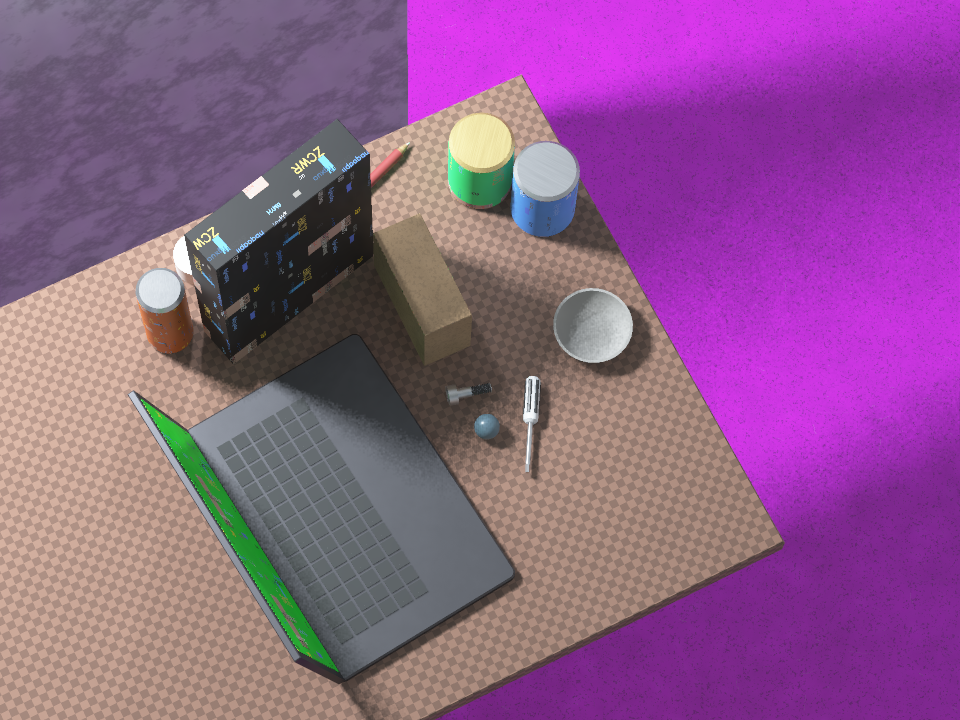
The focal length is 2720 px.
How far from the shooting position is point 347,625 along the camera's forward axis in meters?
2.943

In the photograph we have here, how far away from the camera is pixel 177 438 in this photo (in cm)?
289.3

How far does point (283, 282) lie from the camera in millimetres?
2961

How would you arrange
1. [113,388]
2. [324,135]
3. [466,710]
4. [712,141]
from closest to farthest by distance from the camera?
[324,135] < [113,388] < [466,710] < [712,141]

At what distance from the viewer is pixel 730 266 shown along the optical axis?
402.6 cm

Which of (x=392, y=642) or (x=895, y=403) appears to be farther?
(x=895, y=403)

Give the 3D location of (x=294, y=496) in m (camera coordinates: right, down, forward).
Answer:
(-0.204, 0.150, 2.992)

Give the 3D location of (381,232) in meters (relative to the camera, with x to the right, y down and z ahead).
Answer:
(-0.109, -0.141, 3.009)

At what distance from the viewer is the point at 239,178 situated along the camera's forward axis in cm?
390.3

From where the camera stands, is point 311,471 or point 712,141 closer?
point 311,471

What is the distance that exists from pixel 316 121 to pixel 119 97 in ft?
1.385

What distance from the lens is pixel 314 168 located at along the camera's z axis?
283.3 cm

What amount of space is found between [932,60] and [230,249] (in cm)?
168.5

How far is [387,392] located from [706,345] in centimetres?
104.3

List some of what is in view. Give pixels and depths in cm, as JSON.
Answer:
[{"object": "box", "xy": [283, 241], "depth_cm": 286.2}]

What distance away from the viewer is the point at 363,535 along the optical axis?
2.977m

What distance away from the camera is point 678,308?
4.002 meters

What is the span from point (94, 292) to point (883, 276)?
1.401 metres
